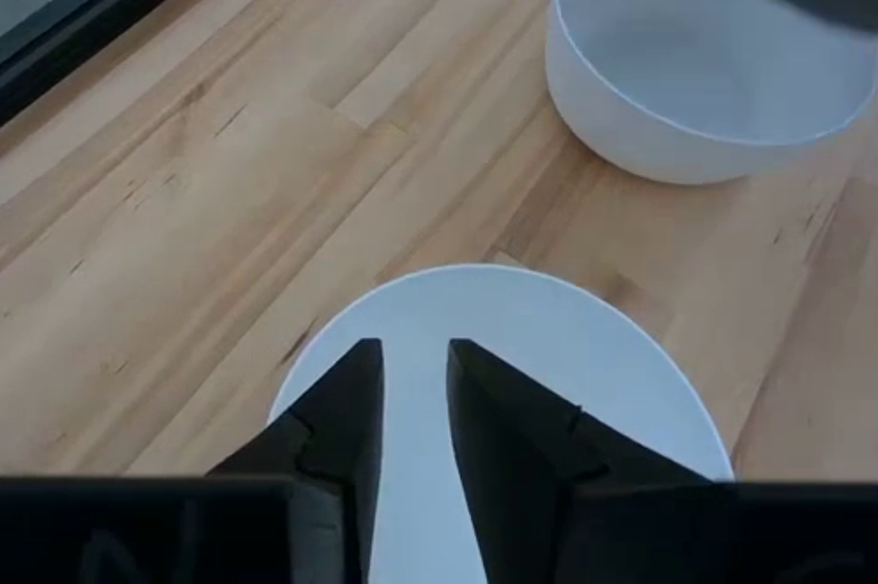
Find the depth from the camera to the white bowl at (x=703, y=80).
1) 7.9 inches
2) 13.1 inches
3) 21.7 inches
2

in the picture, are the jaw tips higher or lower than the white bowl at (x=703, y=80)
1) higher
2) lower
2

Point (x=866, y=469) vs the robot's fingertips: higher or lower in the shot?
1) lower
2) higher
1

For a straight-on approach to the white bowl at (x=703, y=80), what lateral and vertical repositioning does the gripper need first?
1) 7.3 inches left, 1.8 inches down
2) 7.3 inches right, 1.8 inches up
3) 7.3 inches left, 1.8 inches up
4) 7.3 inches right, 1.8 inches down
2

